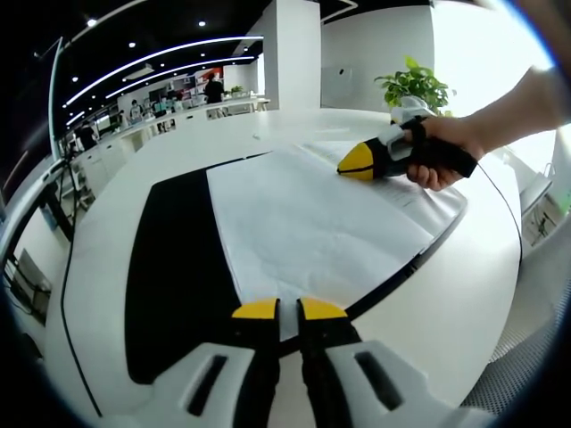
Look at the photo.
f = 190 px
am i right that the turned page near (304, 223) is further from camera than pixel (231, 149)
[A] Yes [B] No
B

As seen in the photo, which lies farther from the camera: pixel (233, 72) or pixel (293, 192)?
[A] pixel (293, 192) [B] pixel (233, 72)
B

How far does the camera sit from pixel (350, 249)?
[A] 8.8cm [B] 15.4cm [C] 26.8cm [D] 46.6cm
B

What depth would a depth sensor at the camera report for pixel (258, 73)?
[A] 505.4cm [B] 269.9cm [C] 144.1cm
A

